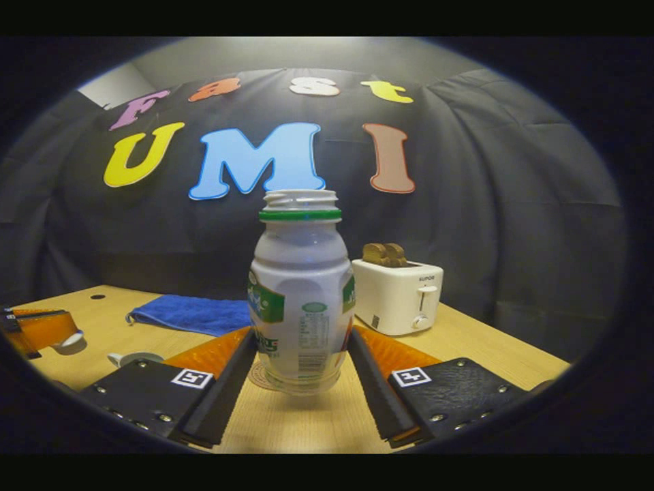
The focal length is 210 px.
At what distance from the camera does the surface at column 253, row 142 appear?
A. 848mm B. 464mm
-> B
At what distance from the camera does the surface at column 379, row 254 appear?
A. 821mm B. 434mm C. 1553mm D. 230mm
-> B
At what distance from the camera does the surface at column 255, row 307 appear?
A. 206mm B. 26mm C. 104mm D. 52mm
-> C
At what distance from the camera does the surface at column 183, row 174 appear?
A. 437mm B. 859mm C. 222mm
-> A
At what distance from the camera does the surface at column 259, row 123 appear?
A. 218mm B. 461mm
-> B
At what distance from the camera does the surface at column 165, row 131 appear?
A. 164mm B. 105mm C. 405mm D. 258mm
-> C
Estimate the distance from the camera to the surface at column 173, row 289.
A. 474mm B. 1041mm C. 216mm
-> A
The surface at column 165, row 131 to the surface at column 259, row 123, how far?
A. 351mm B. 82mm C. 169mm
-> A
